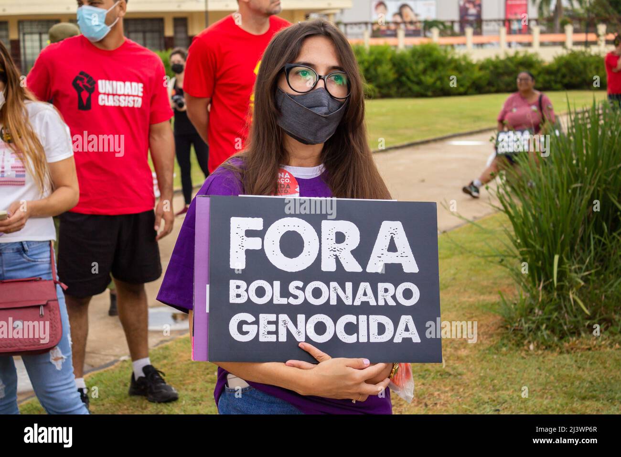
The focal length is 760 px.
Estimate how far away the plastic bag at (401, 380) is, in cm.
227.9
